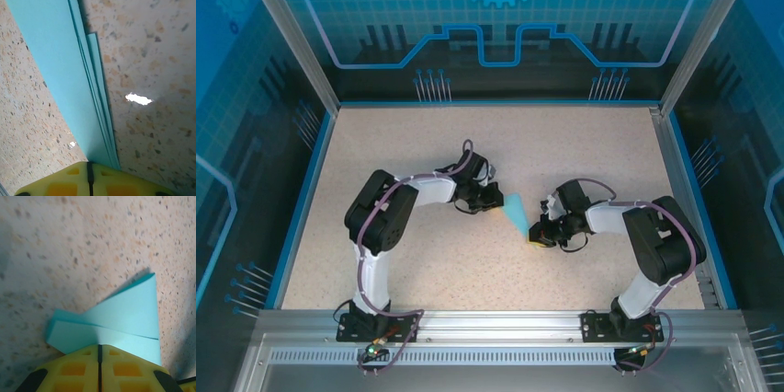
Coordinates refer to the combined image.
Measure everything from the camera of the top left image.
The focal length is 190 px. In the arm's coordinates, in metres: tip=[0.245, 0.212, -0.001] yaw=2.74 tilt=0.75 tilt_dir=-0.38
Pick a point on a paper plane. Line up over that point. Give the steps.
Paper plane: at (55, 54)
Going straight down, the gripper lands at: (94, 170)
Error right in the image ≈ -0.020 m
Error up in the image ≈ 0.055 m
Image right, in the arm's axes = (cos(yaw), sin(yaw)) = (cos(2.74), sin(2.74)) = (-0.920, 0.391)
Image up, in the arm's axes = (-sin(yaw), cos(yaw)) = (-0.391, -0.920)
Move = error right × image right + error up × image up = -0.020 × (-0.920, 0.391) + 0.055 × (-0.391, -0.920) = (-0.003, -0.058) m
Target = tip + move = (0.245, 0.212) + (-0.003, -0.058) = (0.242, 0.154) m
Length of the move = √((-0.003)² + (-0.058)²) = 0.058 m
Already lined up (within 0.02 m)? 0.058 ≥ 0.02, so no
